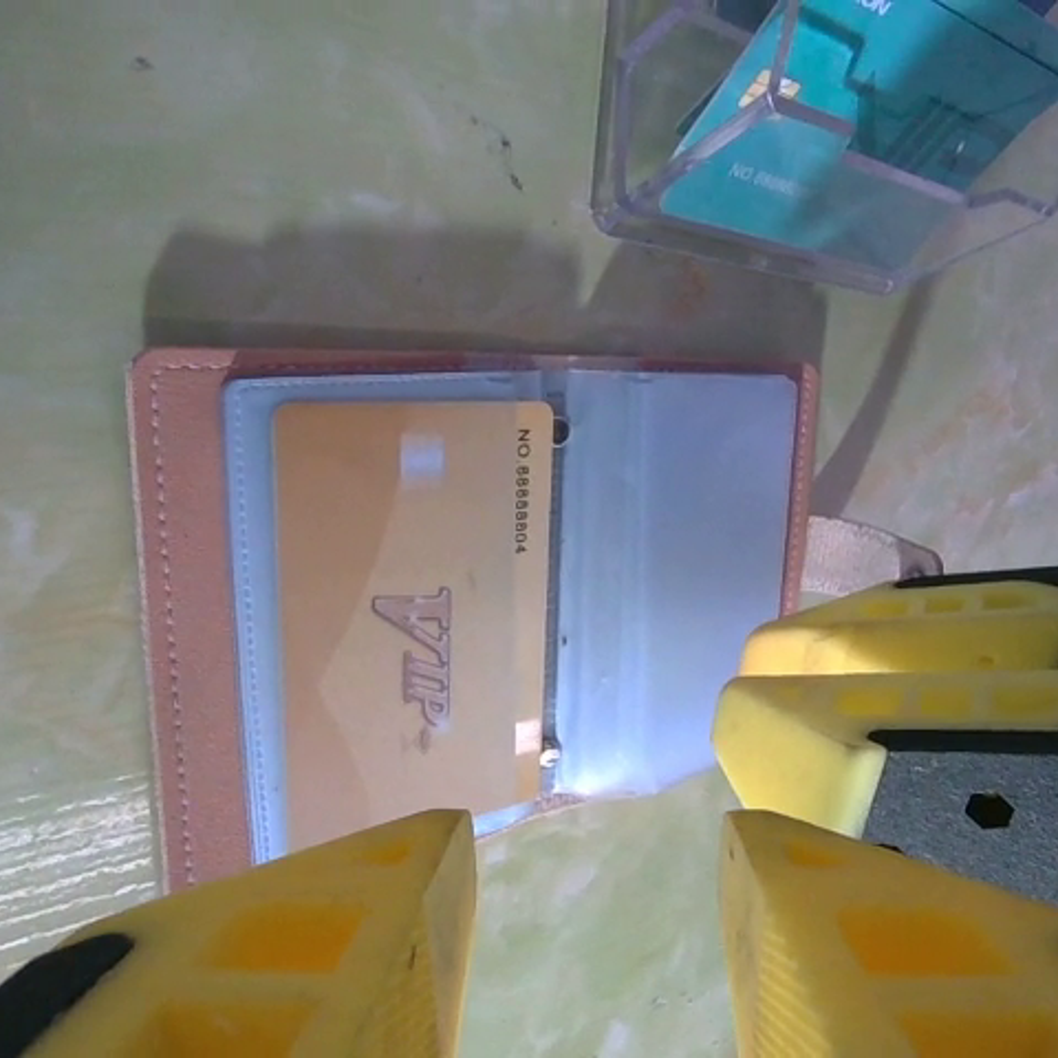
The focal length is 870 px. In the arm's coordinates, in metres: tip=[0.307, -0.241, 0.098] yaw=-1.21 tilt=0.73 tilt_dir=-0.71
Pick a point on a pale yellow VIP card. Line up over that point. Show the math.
Pale yellow VIP card: at (413, 505)
Going straight down, the gripper lands at: (341, 633)
Gap right in the picture ≈ 0.014 m
Gap up in the picture ≈ 0.022 m
Picture right, in the arm's axes = (cos(yaw), sin(yaw)) = (cos(-1.21), sin(-1.21)) = (0.353, -0.936)
Picture up, in the arm's axes = (-sin(yaw), cos(yaw)) = (0.936, 0.353)
Move = gap right × picture right + gap up × picture up = 0.014 × (0.353, -0.936) + 0.022 × (0.936, 0.353) = (0.026, -0.005) m
New position = tip + move = (0.307, -0.241) + (0.026, -0.005) = (0.333, -0.246) m
Length of the move = √(0.026² + (-0.005)²) = 0.026 m
Already lined up (within 0.02 m)? 0.026 ≥ 0.02, so no
